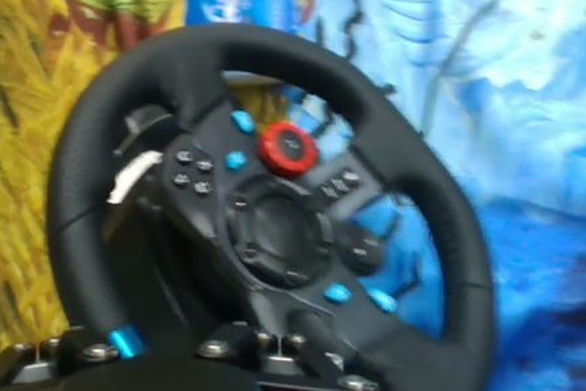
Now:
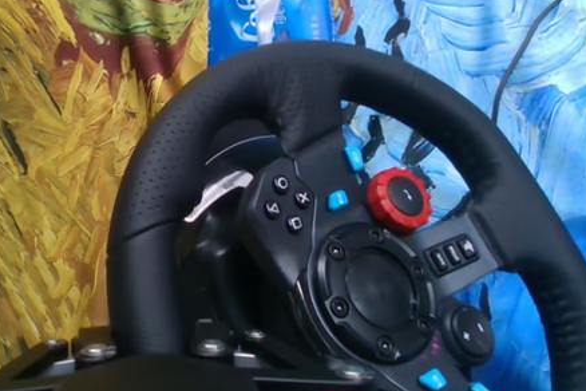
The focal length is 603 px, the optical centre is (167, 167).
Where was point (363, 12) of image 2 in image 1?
[324, 3]
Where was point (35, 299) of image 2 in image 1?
[21, 247]
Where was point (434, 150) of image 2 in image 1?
hidden
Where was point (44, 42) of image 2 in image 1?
[39, 13]
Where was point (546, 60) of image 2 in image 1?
[482, 56]
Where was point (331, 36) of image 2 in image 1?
[291, 23]
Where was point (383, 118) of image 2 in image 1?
hidden
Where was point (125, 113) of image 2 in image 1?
hidden
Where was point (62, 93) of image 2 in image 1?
[52, 61]
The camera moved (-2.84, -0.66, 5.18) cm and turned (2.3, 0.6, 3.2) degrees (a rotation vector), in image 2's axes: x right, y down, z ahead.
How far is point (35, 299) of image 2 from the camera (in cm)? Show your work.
In image 1: (21, 247)
Lens distortion: small
Corrected for the turn = (21, 247) rotated by (-2.3, -0.6, -3.2) degrees = (19, 280)
Disparity in y = 280 - 299 = -19 px
Pixels from centre = 280 - 167 = 113 px
Depth = (focal length × move down - pixels from centre × move ahead) / disparity = (603 × (-0.66) - 113 × 5.18) / (-19) = (-397.98 - 585.34) / (-19) = -983.32 / (-19) = 51.8 cm
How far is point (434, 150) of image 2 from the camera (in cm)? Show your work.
In image 1: hidden, so can't triangulate
Estimated depth ≈ 42.2 cm
